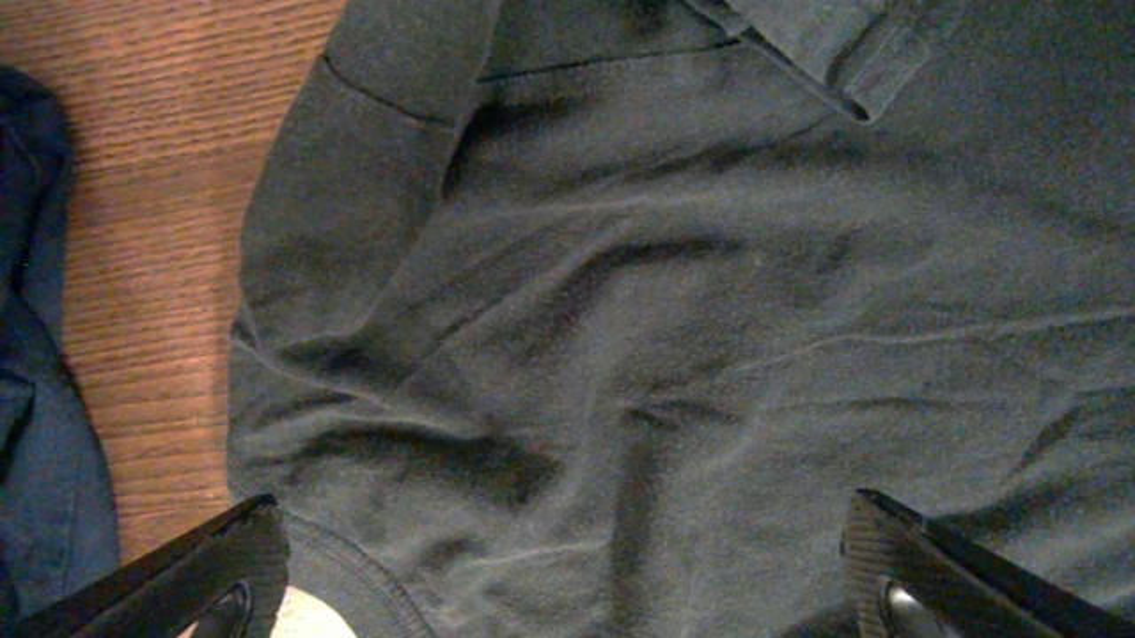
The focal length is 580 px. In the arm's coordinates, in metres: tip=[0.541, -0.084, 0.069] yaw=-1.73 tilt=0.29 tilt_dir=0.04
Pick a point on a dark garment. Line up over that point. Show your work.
Dark garment: pixel (57, 498)
Spot straight below the gripper: (581, 391)
Gap right in the image ≈ -0.154 m
Gap up in the image ≈ -0.033 m
Image right, in the arm's axes = (cos(yaw), sin(yaw)) = (cos(-1.73), sin(-1.73)) = (-0.159, -0.987)
Image up, in the arm's axes = (-sin(yaw), cos(yaw)) = (0.987, -0.159)
Move = gap right × image right + gap up × image up = -0.154 × (-0.159, -0.987) + (-0.033) × (0.987, -0.159) = (-0.008, 0.157) m
Target = tip + move = (0.541, -0.084) + (-0.008, 0.157) = (0.533, 0.073) m
Length of the move = √((-0.008)² + 0.157²) = 0.157 m
Lined up already (within 0.02 m)? 0.157 ≥ 0.02, so no
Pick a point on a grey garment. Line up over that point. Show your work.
Grey garment: pixel (657, 307)
Spot straight below the gripper: (581, 391)
Gap right in the image ≈ 0.021 m
Gap up in the image ≈ 0.026 m
Image right, in the arm's axes = (cos(yaw), sin(yaw)) = (cos(-1.73), sin(-1.73)) = (-0.159, -0.987)
Image up, in the arm's axes = (-sin(yaw), cos(yaw)) = (0.987, -0.159)
Move = gap right × image right + gap up × image up = 0.021 × (-0.159, -0.987) + 0.026 × (0.987, -0.159) = (0.022, -0.025) m
Target = tip + move = (0.541, -0.084) + (0.022, -0.025) = (0.563, -0.109) m
Length of the move = √(0.022² + (-0.025)²) = 0.033 m
Lined up already (within 0.02 m)? 0.033 ≥ 0.02, so no
